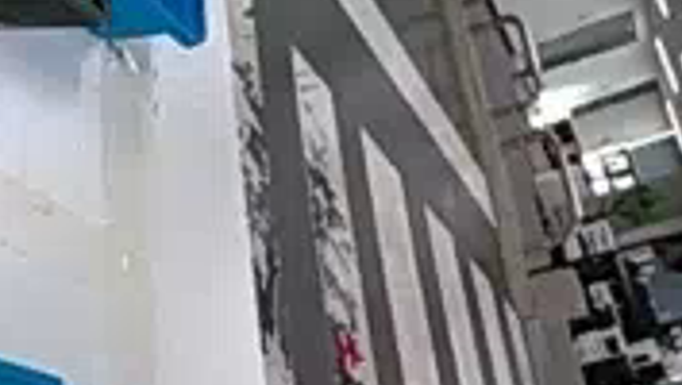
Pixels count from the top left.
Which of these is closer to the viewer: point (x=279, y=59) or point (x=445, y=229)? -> point (x=279, y=59)
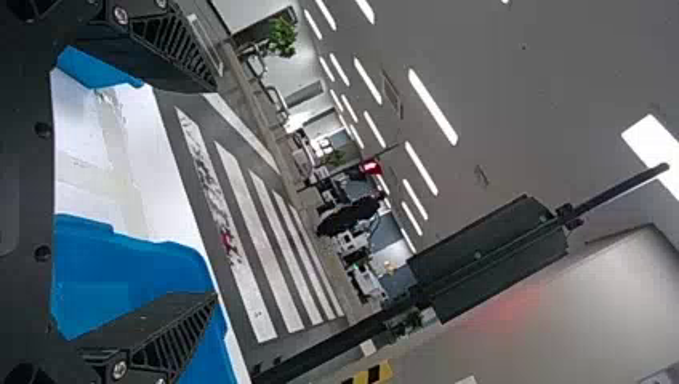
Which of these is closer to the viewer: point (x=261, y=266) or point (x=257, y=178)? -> point (x=261, y=266)
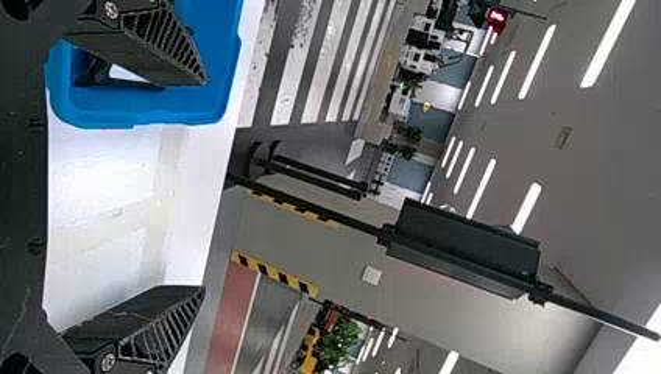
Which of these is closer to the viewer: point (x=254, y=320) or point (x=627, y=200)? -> point (x=627, y=200)
